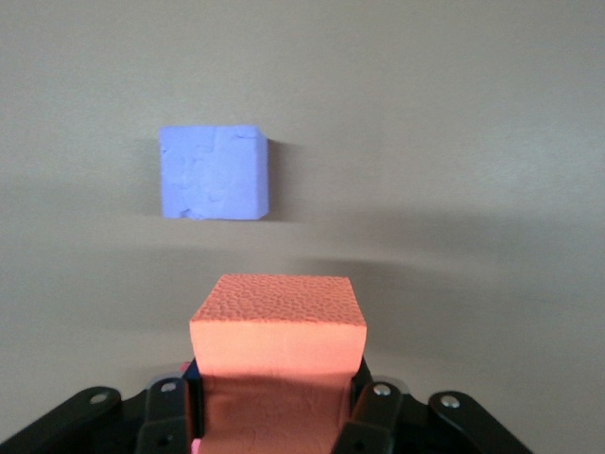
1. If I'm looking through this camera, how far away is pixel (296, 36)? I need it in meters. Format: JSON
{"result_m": 0.27}
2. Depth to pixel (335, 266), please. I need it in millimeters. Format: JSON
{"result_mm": 298}
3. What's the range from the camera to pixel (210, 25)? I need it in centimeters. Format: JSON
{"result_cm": 28}
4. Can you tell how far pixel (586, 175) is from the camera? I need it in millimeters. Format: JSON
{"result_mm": 283}
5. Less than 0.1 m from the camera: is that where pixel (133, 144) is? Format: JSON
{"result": false}
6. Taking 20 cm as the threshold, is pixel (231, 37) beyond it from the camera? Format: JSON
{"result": true}
